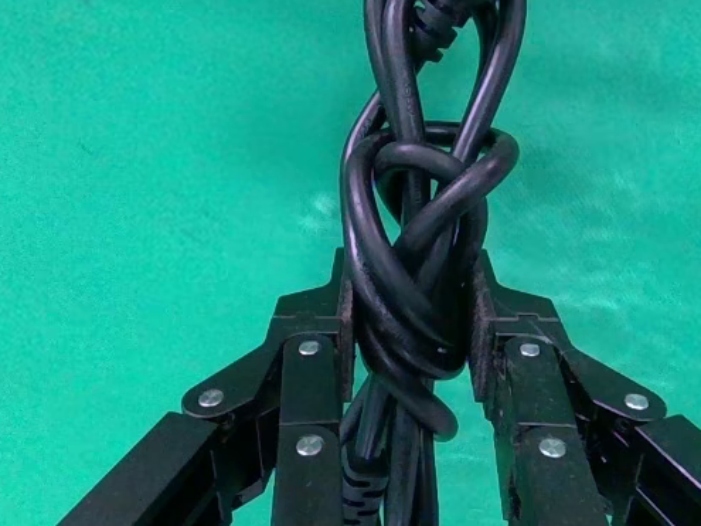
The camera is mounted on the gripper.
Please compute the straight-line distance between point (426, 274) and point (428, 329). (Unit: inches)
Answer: 0.5 in
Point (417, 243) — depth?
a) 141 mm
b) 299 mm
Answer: a
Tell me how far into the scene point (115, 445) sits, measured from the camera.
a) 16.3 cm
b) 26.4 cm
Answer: b
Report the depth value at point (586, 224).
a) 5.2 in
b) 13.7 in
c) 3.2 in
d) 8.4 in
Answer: d
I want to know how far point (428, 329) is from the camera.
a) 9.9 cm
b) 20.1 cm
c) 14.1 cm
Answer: c
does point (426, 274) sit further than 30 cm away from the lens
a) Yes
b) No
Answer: b
